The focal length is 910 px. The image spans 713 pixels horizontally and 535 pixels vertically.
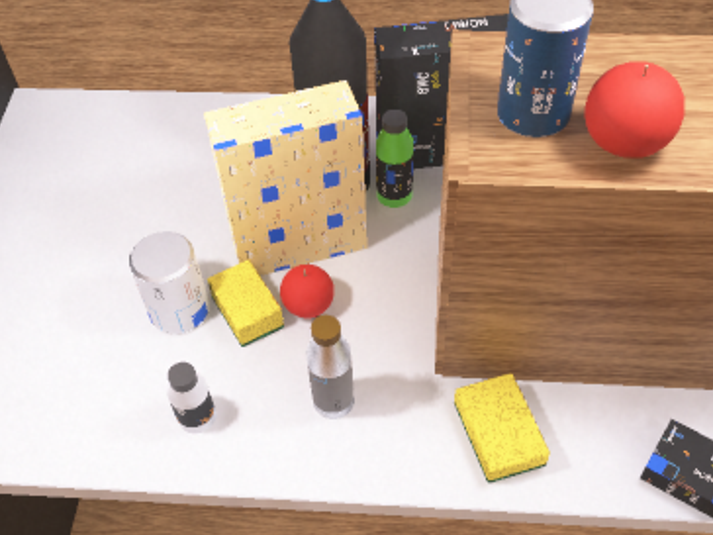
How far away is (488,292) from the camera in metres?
0.908

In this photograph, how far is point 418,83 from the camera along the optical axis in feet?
3.692

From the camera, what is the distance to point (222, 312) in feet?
3.594

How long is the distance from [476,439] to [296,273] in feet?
0.939

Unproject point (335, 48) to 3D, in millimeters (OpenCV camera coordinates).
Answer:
(-23, -242, 1018)

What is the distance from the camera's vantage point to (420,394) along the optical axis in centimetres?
102.9

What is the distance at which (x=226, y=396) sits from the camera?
1035 millimetres

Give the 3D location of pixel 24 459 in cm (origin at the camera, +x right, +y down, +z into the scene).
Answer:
(-36.8, 21.2, 99.5)

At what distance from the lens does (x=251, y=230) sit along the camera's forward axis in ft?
3.511

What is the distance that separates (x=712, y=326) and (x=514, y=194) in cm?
28.7

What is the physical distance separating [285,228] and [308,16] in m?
0.242

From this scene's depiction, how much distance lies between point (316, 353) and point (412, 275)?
0.250 m

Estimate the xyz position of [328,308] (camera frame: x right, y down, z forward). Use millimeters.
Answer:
(-35, 50, 1106)

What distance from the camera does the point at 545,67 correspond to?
0.751 meters

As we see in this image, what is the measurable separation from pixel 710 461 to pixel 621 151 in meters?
0.370

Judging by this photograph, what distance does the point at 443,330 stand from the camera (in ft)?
3.191

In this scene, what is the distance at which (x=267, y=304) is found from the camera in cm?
106.4

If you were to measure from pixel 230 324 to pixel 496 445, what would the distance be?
34.5 cm
